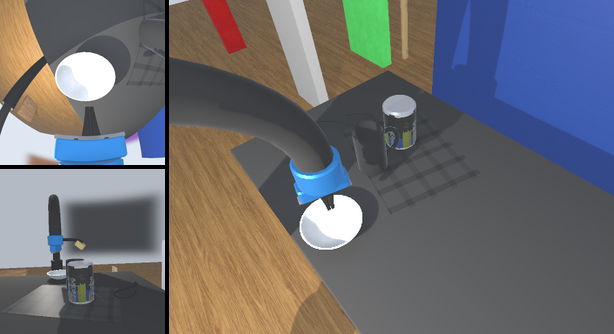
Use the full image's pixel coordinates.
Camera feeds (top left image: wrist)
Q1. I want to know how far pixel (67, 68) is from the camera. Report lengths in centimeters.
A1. 15 cm

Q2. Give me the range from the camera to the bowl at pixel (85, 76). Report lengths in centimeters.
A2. 17 cm

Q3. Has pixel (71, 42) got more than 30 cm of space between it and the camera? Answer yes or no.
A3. no

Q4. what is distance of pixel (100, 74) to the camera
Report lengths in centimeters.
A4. 16 cm

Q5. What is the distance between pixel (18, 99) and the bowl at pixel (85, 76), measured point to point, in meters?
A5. 0.45 m

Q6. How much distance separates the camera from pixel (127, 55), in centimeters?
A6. 13 cm

